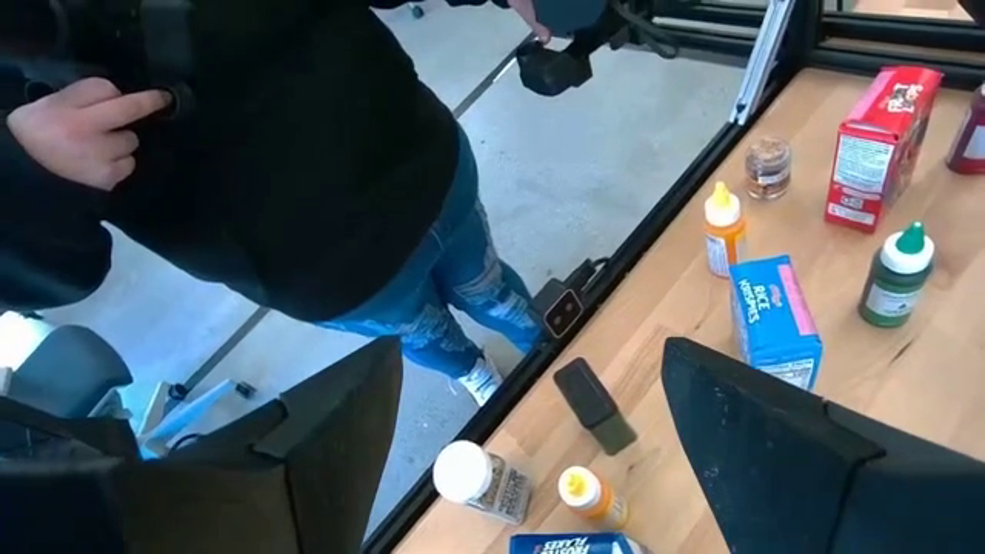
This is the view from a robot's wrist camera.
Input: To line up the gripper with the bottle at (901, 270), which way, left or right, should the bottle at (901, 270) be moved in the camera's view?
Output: left
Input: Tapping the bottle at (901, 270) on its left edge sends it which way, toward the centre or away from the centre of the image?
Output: away from the centre
